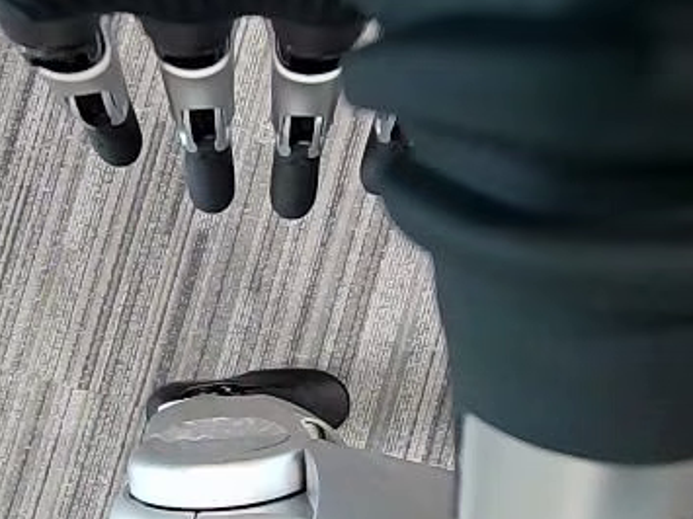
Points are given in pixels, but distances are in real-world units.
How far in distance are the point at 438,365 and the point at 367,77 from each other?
48.9 cm

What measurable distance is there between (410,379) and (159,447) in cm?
31.7

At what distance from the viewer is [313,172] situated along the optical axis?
0.19 m

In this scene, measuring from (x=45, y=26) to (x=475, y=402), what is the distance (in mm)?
94

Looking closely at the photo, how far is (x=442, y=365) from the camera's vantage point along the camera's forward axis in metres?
0.54

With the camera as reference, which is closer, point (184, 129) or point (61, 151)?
point (184, 129)

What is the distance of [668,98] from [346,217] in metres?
0.49

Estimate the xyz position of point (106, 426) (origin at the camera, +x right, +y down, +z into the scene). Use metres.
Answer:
(-0.211, 0.146, 0.503)

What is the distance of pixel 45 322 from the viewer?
51.1 centimetres

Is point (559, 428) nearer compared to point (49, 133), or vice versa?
point (559, 428)

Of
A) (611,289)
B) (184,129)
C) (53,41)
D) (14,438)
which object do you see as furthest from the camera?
(14,438)

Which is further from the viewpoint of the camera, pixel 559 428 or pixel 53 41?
pixel 53 41

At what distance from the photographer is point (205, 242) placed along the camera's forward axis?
1.745 feet

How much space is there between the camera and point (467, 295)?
69mm

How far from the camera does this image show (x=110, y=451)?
19.66 inches

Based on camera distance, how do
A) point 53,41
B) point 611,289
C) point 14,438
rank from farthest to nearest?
1. point 14,438
2. point 53,41
3. point 611,289

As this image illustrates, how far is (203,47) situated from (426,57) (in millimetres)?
94

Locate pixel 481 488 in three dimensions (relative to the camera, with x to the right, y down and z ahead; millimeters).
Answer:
(18, 30, 80)

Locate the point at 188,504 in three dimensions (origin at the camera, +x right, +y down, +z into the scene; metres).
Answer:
(-0.059, 0.092, 0.215)

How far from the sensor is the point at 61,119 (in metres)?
0.54

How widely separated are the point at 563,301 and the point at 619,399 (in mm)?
14

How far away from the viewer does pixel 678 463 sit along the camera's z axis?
0.236 ft

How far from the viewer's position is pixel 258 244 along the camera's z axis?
0.54 m
